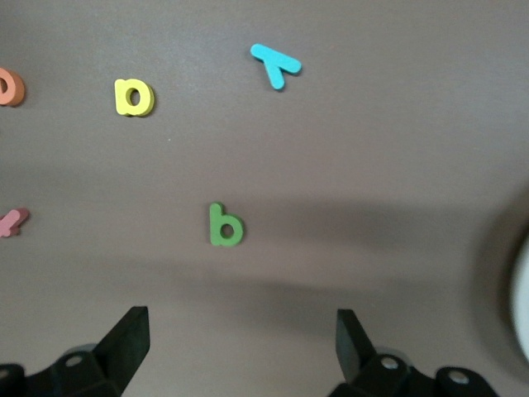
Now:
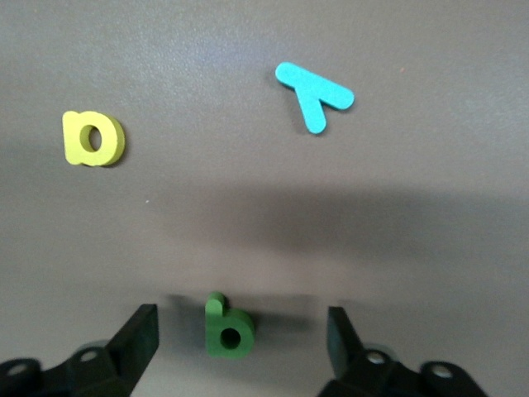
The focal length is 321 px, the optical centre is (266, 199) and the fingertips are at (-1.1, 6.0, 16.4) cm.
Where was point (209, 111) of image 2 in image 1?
[209, 77]
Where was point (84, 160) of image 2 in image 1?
[128, 112]
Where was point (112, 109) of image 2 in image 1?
[146, 78]
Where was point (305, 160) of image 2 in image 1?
[272, 108]
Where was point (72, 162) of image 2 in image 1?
[120, 113]
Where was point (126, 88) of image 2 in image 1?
[155, 64]
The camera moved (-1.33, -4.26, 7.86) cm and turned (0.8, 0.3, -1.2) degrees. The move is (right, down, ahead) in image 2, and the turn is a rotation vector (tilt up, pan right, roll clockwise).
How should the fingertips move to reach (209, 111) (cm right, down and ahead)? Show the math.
Same point in image 1: (209, 77)
Lens distortion: small
With the camera's turn undone = (209, 77) rotated by (-0.8, -0.3, 1.2) degrees = (210, 81)
Shift in y = 81 - 111 = -30 px
Pixels from centre = 81 - 199 = -118 px
Depth = (focal length * move down - pixels from centre * move ahead) / shift = (321 * (-4.26) - (-118) * 7.86) / (-30) = (-1367.46 - (-927.48)) / (-30) = -439.98 / (-30) = 14.7 cm
Right of the camera = (x - centre x) * depth / focal length = (209 - 266) * 14.7 / 321 = -2.6 cm
Down from the camera = (y - centre y) * depth / focal length = (111 - 199) * 14.7 / 321 = -4.0 cm
Offset = (right, down, depth) - fingertips = (-2.6, -4.0, 14.7) - (-1.1, 6.0, 16.4) = (-1.5, -10.0, -1.7) cm
Between the fingers? no
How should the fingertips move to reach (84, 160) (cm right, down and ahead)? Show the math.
Same point in image 1: (128, 112)
Lens distortion: small
With the camera's turn undone = (128, 112) rotated by (-0.8, -0.3, 1.2) degrees = (128, 114)
Shift in y = 114 - 160 = -46 px
Pixels from centre = 114 - 199 = -85 px
Depth = (focal length * move down - pixels from centre * move ahead) / shift = (321 * (-4.26) - (-85) * 7.86) / (-46) = (-1367.46 - (-668.1)) / (-46) = -699.36 / (-46) = 15.2 cm
Right of the camera = (x - centre x) * depth / focal length = (84 - 266) * 15.2 / 321 = -8.6 cm
Down from the camera = (y - centre y) * depth / focal length = (160 - 199) * 15.2 / 321 = -1.8 cm
Offset = (right, down, depth) - fingertips = (-8.6, -1.8, 15.2) - (-1.1, 6.0, 16.4) = (-7.5, -7.8, -1.2) cm
Between the fingers? no
